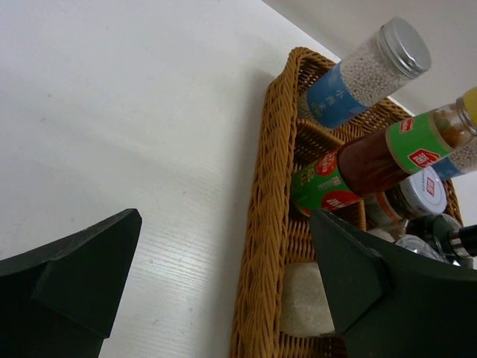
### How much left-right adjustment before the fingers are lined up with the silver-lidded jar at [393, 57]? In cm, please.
About 14.7 cm right, I think.

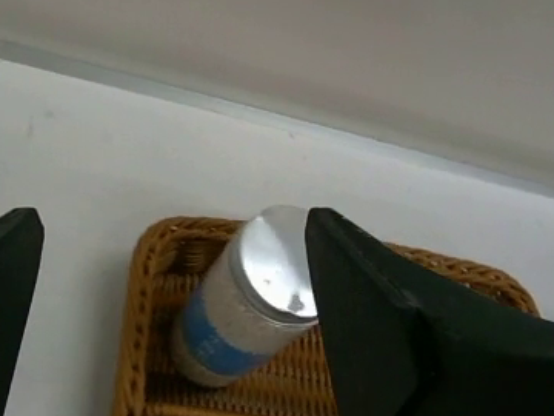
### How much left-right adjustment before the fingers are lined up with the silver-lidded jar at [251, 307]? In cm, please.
About 3.4 cm right, I think.

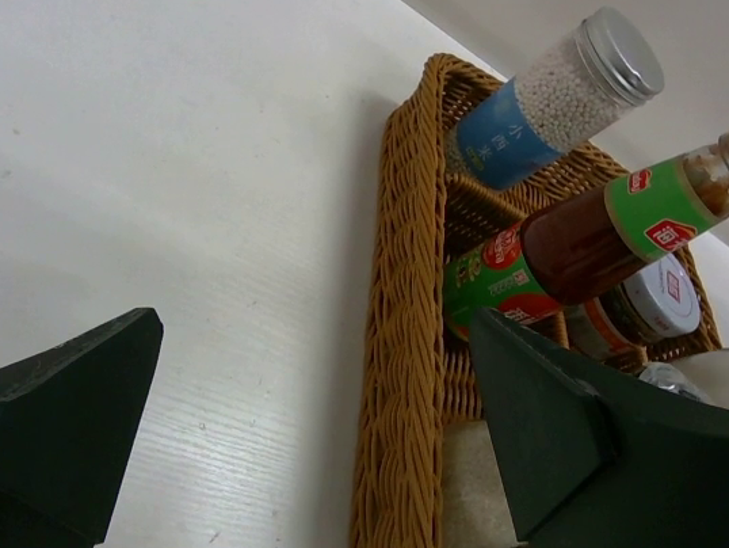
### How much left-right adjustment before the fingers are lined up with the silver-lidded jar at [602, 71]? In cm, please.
About 15.1 cm right, I think.

